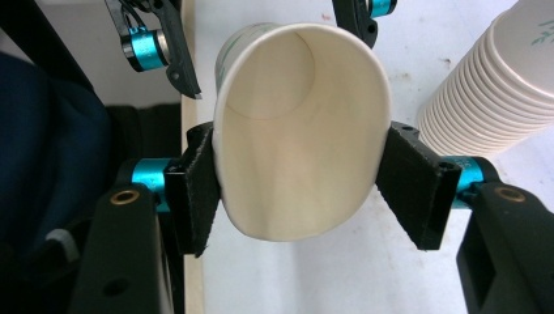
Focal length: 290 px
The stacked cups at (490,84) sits seven inches from the camera.
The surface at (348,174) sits five inches from the camera.
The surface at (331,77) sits five inches from the camera.
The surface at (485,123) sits eight inches from the camera.
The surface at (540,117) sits seven inches from the camera.
